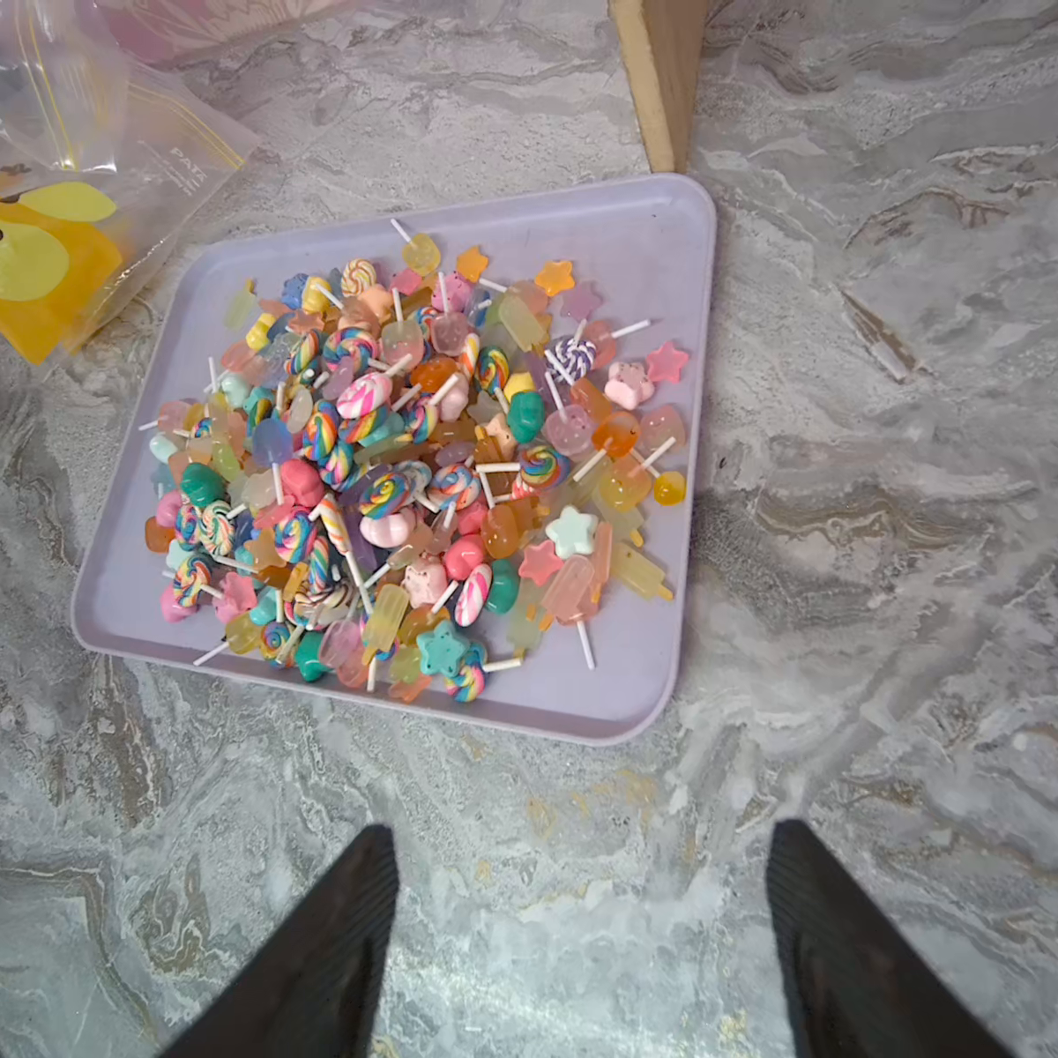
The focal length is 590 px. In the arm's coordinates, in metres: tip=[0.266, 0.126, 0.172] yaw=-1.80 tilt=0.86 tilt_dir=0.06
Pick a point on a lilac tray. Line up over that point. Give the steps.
Lilac tray: at (635, 229)
Going straight down, the gripper lands at: (703, 795)
Gap right in the image ≈ -0.016 m
Gap up in the image ≈ 0.263 m
Image right, in the arm's axes = (cos(yaw), sin(yaw)) = (cos(-1.80), sin(-1.80)) = (-0.227, -0.974)
Image up, in the arm's axes = (-sin(yaw), cos(yaw)) = (0.974, -0.227)
Move = gap right × image right + gap up × image up = -0.016 × (-0.227, -0.974) + 0.263 × (0.974, -0.227) = (0.260, -0.044) m
New position = tip + move = (0.266, 0.126) + (0.260, -0.044) = (0.526, 0.082) m
Length of the move = √(0.260² + (-0.044)²) = 0.264 m
Lined up before the move (within 0.02 m)? 0.264 ≥ 0.02, so no
